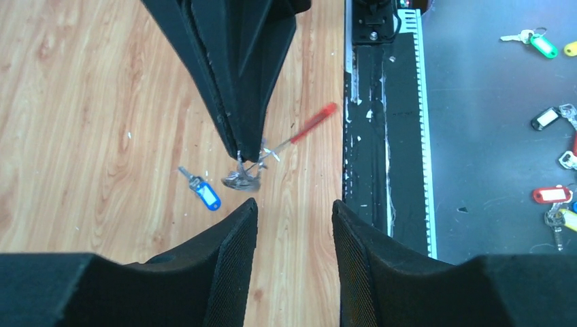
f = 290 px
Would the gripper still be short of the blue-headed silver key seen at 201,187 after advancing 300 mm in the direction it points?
no
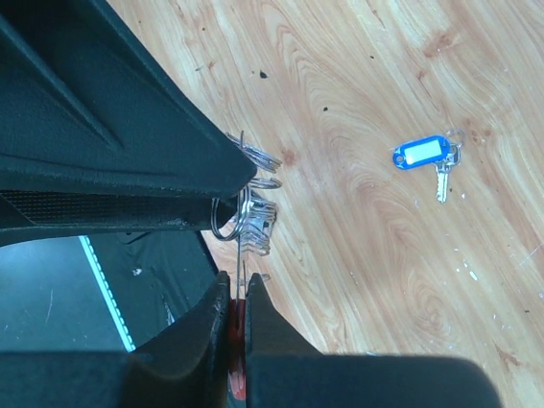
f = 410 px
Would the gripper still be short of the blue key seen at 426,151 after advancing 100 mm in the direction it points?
yes
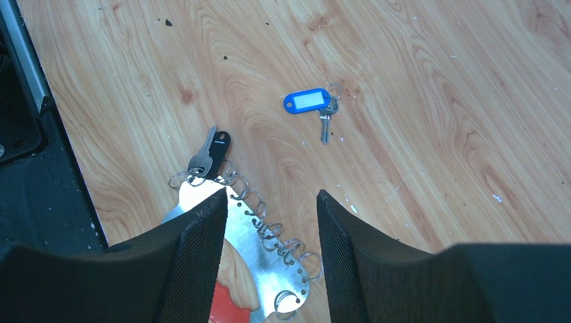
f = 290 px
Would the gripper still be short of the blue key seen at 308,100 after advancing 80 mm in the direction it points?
yes
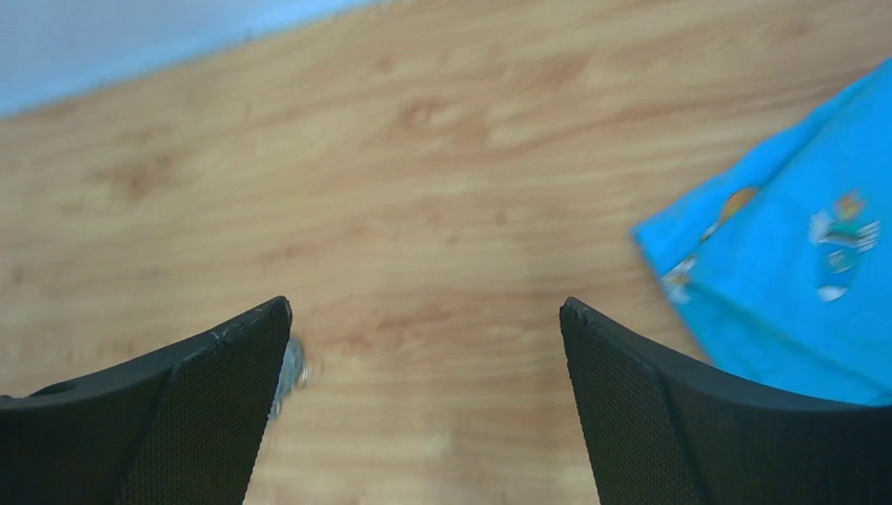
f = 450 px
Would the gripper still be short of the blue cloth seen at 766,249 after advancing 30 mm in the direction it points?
yes
